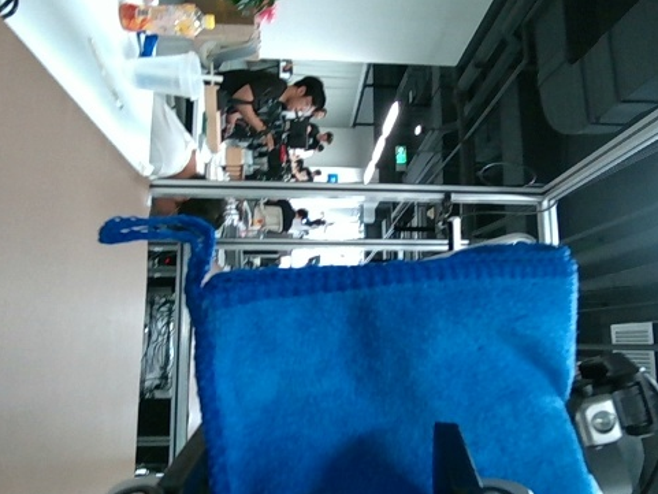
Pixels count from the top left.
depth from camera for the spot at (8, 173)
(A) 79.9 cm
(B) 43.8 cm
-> (A) 79.9 cm
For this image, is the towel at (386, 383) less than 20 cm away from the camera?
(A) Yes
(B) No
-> (A) Yes
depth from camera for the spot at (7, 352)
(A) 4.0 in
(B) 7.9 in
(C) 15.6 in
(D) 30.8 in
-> (D) 30.8 in
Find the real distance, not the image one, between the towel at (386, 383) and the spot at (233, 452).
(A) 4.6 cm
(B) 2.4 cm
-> (A) 4.6 cm
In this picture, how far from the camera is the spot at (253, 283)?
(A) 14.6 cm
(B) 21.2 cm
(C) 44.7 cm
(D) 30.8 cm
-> (A) 14.6 cm
